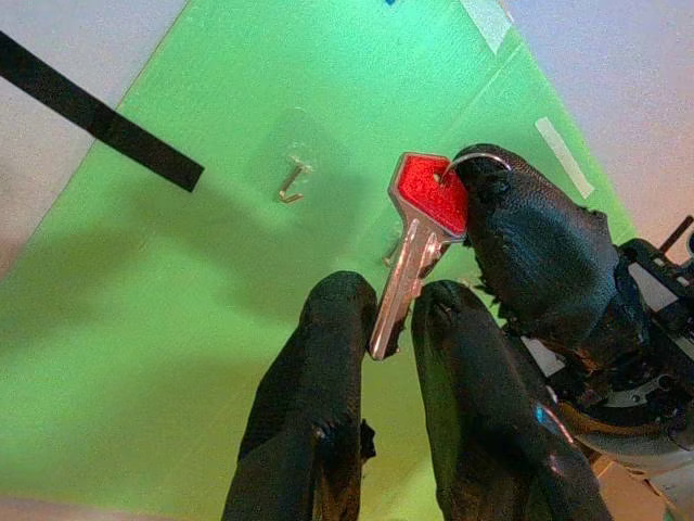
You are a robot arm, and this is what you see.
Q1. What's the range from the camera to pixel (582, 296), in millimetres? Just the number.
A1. 102

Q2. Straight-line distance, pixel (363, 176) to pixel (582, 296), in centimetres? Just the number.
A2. 20.4

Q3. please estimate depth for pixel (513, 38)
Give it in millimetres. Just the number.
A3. 293

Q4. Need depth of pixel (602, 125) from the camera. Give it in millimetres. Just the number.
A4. 366

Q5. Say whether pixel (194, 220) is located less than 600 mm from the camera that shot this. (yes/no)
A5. Yes.

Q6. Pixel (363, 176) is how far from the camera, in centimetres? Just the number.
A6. 29.1

